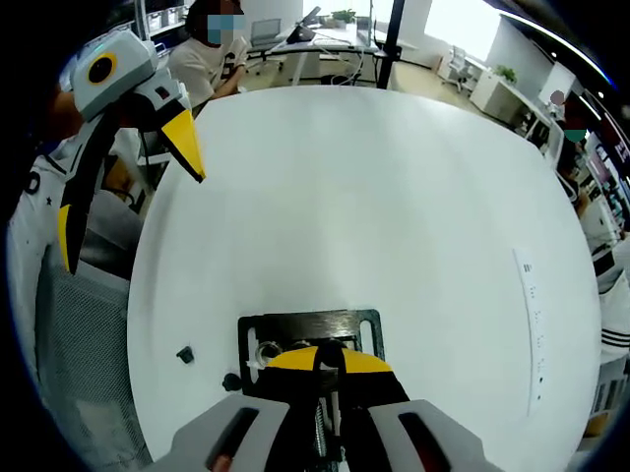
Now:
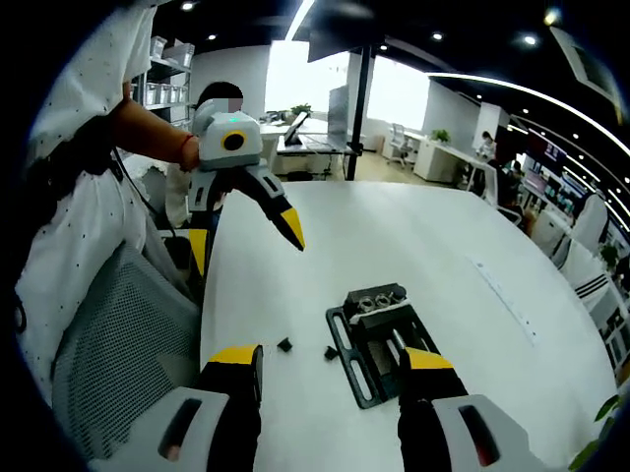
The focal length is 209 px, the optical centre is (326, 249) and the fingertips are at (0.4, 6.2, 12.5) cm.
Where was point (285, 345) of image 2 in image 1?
[185, 356]
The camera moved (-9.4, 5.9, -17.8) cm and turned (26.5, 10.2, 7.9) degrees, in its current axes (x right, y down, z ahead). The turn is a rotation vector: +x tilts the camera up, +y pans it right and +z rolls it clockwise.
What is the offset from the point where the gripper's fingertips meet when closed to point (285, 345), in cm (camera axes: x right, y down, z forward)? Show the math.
Same point in image 1: (185, 356)
Lens distortion: too large to triangulate
Estimated depth ≈ 23.8 cm
Right of the camera ≈ -5.1 cm
Down from the camera ≈ 11.9 cm
From the fingertips = (right, down, depth) - fingertips = (-5.1, 11.9, 23.8) - (0.4, 6.2, 12.5) = (-5.5, 5.7, 11.3) cm
Between the fingers? no
